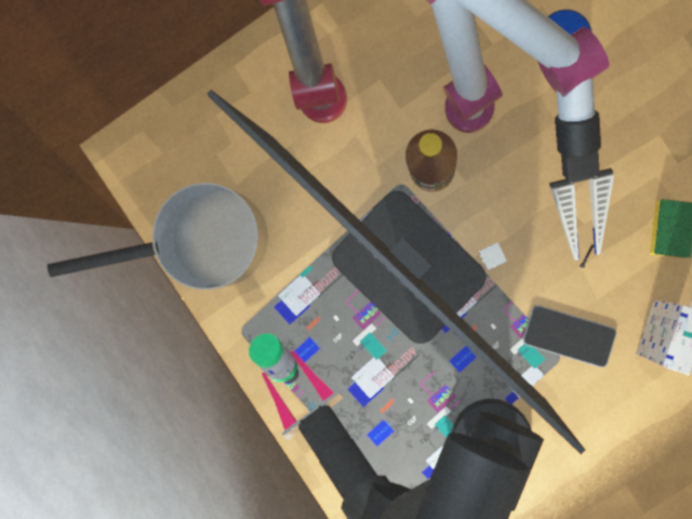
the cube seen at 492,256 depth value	1.40 m
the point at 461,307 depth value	1.43 m
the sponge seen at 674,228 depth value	1.37 m
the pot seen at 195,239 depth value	1.48 m
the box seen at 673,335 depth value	1.23 m
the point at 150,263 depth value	2.26 m
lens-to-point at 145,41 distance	2.31 m
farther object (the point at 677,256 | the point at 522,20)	the point at 677,256
